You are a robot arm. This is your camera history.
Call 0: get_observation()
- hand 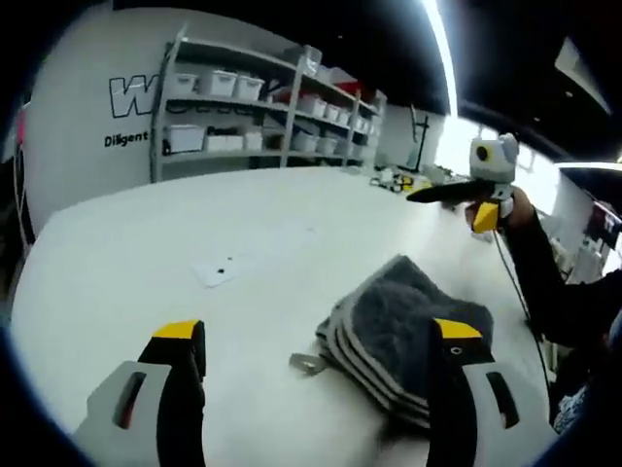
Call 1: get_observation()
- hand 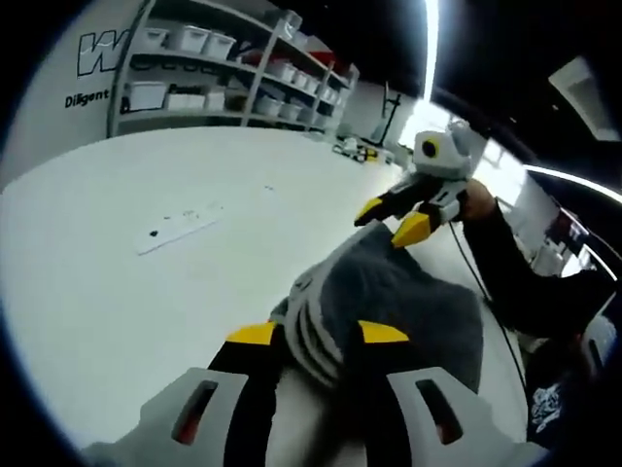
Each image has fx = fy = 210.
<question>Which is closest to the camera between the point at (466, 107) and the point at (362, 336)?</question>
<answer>the point at (362, 336)</answer>
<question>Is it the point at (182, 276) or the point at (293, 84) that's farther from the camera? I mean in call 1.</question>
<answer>the point at (293, 84)</answer>
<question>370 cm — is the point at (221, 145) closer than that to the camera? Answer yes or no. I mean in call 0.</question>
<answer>yes</answer>
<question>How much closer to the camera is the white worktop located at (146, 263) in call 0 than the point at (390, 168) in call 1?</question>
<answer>105.8 cm</answer>
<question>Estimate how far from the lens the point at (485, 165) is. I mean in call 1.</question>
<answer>394.8 cm</answer>
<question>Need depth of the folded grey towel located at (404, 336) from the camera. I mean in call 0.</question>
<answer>16.1 cm</answer>
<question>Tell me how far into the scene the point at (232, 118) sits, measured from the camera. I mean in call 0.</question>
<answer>223.2 cm</answer>
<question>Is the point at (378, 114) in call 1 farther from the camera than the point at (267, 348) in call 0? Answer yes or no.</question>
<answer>yes</answer>
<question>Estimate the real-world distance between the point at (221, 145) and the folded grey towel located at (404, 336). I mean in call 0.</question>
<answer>238.1 cm</answer>
